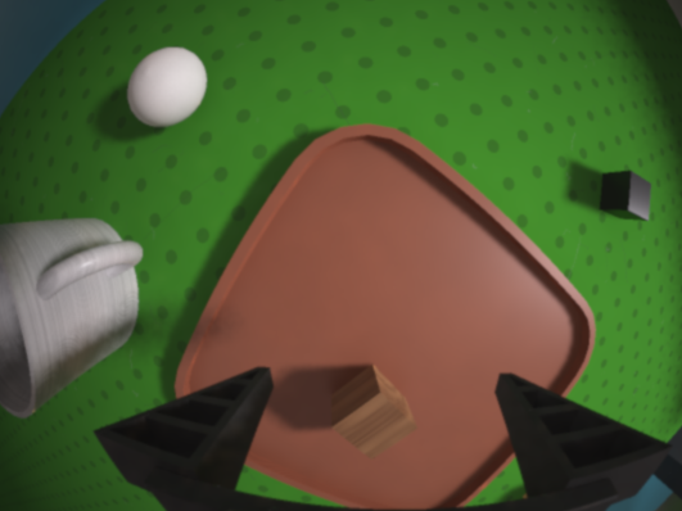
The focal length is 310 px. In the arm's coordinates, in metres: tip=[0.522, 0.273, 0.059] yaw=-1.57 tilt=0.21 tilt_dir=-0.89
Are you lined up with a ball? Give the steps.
Ball: pixel (167, 86)
Where the gripper would land: (363, 317)
Error right in the image ≈ -0.095 m
Error up in the image ≈ 0.116 m
Image right, in the arm's axes = (cos(yaw), sin(yaw)) = (cos(-1.57), sin(-1.57)) = (0.001, -1.000)
Image up, in the arm's axes = (-sin(yaw), cos(yaw)) = (1.000, 0.001)
Move = error right × image right + error up × image up = -0.095 × (0.001, -1.000) + 0.116 × (1.000, 0.001) = (0.116, 0.095) m
Target = tip + move = (0.522, 0.273) + (0.116, 0.095) = (0.638, 0.368) m
Distance to move = √(0.116² + 0.095²) = 0.150 m
Lined up (within 0.02 m)? 0.150 ≥ 0.02, so no
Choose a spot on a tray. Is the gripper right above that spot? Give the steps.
Tray: pixel (394, 306)
Where the gripper would land: (363, 317)
Error right in the image ≈ 0.017 m
Error up in the image ≈ 0.006 m
Image right, in the arm's axes = (cos(yaw), sin(yaw)) = (cos(-1.57), sin(-1.57)) = (0.001, -1.000)
Image up, in the arm's axes = (-sin(yaw), cos(yaw)) = (1.000, 0.001)
Move = error right × image right + error up × image up = 0.017 × (0.001, -1.000) + 0.006 × (1.000, 0.001) = (0.006, -0.017) m
Target = tip + move = (0.522, 0.273) + (0.006, -0.017) = (0.528, 0.256) m
Distance to move = √(0.006² + (-0.017)²) = 0.018 m
Lined up (within 0.02 m)? 0.018 < 0.02, so yes
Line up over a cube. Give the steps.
Cube: pixel (626, 195)
Where the gripper would land: (363, 317)
Error right in the image ≈ 0.166 m
Error up in the image ≈ 0.082 m
Image right, in the arm's axes = (cos(yaw), sin(yaw)) = (cos(-1.57), sin(-1.57)) = (0.001, -1.000)
Image up, in the arm's axes = (-sin(yaw), cos(yaw)) = (1.000, 0.001)
Move = error right × image right + error up × image up = 0.166 × (0.001, -1.000) + 0.082 × (1.000, 0.001) = (0.082, -0.166) m
Target = tip + move = (0.522, 0.273) + (0.082, -0.166) = (0.604, 0.107) m
Distance to move = √(0.082² + (-0.166)²) = 0.185 m
Lined up to begin with (within 0.02 m)? 0.185 ≥ 0.02, so no
